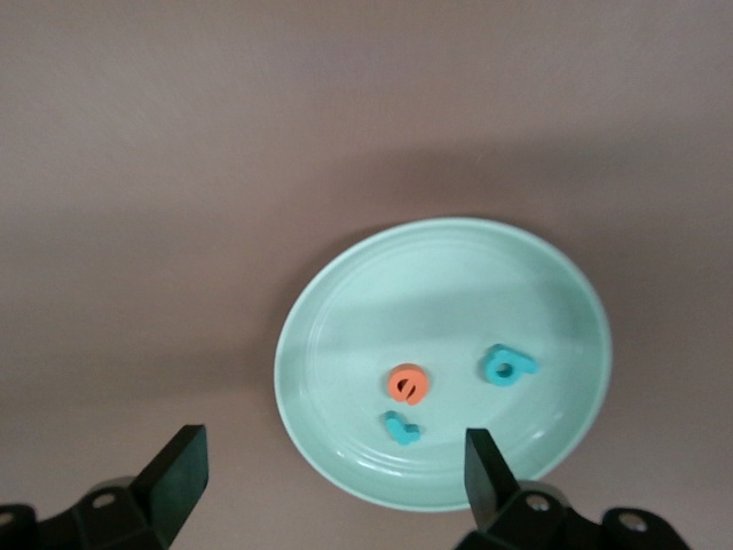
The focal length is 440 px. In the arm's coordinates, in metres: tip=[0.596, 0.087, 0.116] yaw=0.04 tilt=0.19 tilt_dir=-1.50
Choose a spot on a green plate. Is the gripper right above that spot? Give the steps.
Green plate: pixel (344, 311)
Where the gripper would land: (348, 320)
Gap right in the image ≈ -0.002 m
Gap up in the image ≈ 0.007 m
Image right, in the arm's axes = (cos(yaw), sin(yaw)) = (cos(0.04), sin(0.04)) = (0.999, 0.040)
Image up, in the arm's axes = (-sin(yaw), cos(yaw)) = (-0.040, 0.999)
Move = gap right × image right + gap up × image up = -0.002 × (0.999, 0.040) + 0.007 × (-0.040, 0.999) = (-0.002, 0.007) m
New position = tip + move = (0.596, 0.087) + (-0.002, 0.007) = (0.594, 0.094) m
Distance to move = √((-0.002)² + 0.007²) = 0.007 m
Lined up (within 0.02 m)? 0.007 < 0.02, so yes
